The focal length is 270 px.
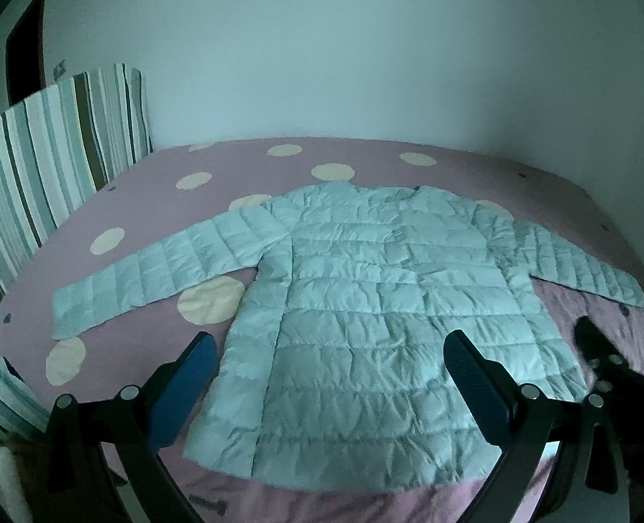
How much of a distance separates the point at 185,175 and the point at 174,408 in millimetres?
767

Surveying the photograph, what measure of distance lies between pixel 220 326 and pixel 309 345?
12.2 centimetres

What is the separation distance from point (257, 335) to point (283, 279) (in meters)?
0.09

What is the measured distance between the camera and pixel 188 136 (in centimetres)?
90.4

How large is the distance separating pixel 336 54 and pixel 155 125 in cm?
76.7

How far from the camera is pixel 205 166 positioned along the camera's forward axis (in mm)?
732

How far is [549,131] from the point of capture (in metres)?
0.65

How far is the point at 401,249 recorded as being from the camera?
40.4 centimetres

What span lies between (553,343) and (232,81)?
107.5 cm

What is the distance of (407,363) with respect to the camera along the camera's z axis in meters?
0.25

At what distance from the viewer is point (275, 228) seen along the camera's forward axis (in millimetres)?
450

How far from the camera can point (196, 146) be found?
2.903 ft

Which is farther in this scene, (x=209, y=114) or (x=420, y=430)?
(x=209, y=114)

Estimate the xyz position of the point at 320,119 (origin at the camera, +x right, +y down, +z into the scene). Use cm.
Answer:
(-0.7, -46.6, 81.7)

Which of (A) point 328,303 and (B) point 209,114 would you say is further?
(B) point 209,114

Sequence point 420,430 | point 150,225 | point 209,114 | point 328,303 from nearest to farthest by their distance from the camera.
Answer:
1. point 420,430
2. point 328,303
3. point 150,225
4. point 209,114

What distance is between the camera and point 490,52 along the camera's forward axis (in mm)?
551

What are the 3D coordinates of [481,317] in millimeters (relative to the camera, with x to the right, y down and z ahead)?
(200, 71, 299)

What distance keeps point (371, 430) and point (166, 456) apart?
0.680ft

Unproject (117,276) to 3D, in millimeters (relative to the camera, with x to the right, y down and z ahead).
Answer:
(-343, 26, 367)

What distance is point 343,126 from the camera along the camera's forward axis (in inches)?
32.23

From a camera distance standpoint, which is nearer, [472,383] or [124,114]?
[472,383]

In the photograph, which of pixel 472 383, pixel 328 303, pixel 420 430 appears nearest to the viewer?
pixel 472 383
